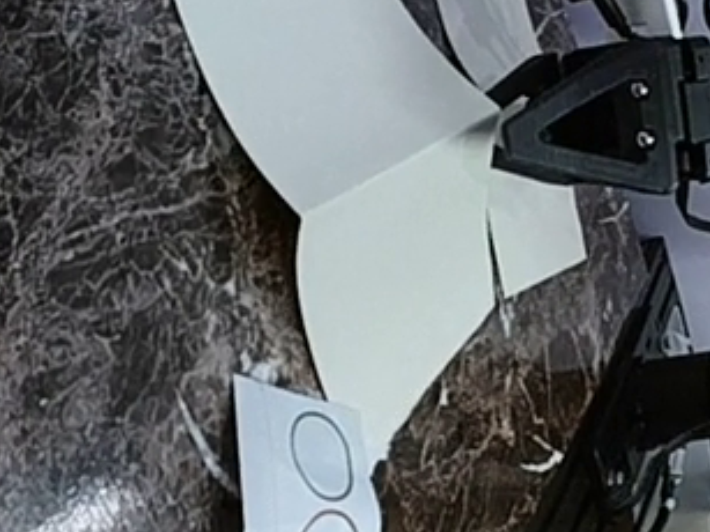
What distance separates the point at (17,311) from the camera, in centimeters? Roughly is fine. 19 centimeters.
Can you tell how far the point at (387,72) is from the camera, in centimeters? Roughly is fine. 35 centimeters.
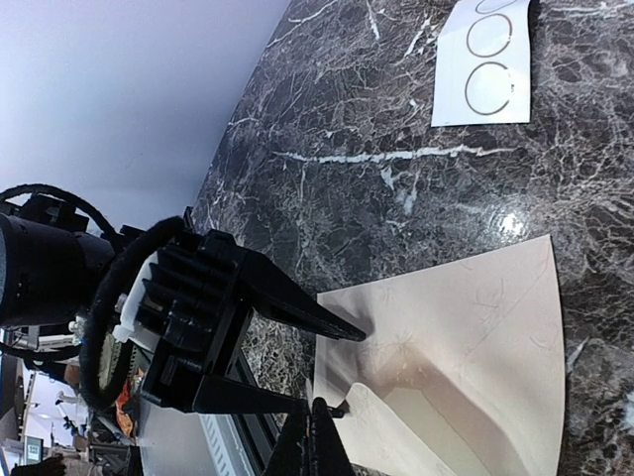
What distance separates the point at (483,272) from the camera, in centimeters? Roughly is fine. 14 centimeters.
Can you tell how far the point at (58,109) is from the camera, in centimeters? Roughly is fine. 48 centimeters.
